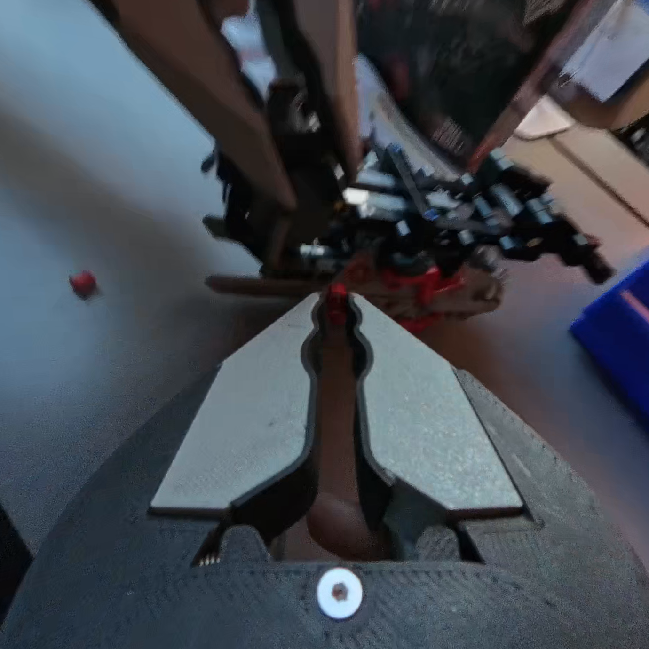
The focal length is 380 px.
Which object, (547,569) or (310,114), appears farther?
(310,114)

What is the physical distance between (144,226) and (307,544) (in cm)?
17.4

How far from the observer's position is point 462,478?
0.07m

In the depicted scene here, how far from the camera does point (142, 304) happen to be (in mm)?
181

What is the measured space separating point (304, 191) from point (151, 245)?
0.10 meters

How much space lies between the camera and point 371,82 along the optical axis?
0.34 meters

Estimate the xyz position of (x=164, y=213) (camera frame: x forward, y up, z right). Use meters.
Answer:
(0.213, 0.061, -0.088)

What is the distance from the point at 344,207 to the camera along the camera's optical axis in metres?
0.15

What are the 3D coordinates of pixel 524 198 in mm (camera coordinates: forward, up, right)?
(187, 62, 100)

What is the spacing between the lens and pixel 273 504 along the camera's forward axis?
67 mm

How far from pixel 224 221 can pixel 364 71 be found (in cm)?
27.2

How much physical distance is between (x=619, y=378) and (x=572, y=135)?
1.289 ft

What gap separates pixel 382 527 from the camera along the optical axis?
151 mm

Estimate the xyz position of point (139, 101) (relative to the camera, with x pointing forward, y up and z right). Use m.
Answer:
(0.252, 0.143, -0.119)

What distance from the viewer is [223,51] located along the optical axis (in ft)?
0.35

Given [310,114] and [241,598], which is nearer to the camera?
[241,598]

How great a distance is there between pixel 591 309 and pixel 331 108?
0.22 metres

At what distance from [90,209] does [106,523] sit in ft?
0.60

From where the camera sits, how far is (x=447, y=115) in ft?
1.08

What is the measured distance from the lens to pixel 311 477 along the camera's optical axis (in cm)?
7.6
